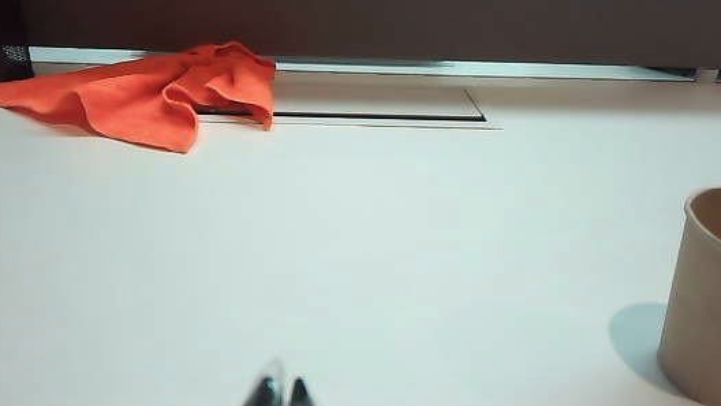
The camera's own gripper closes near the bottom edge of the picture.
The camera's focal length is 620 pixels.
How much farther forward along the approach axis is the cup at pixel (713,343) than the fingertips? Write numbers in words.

One hundred fifty-four millimetres

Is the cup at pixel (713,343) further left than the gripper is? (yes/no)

No

